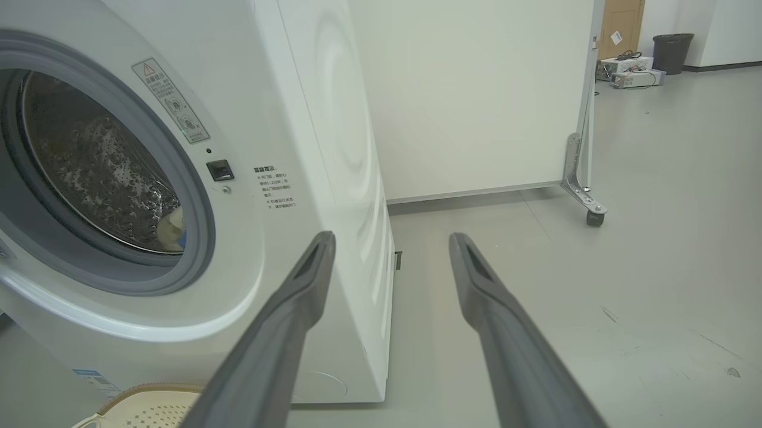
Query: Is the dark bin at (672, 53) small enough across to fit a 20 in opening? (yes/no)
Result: yes
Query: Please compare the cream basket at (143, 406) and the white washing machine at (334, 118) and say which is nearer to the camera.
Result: the white washing machine
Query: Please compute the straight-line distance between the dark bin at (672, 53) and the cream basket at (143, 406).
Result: 145.8 in
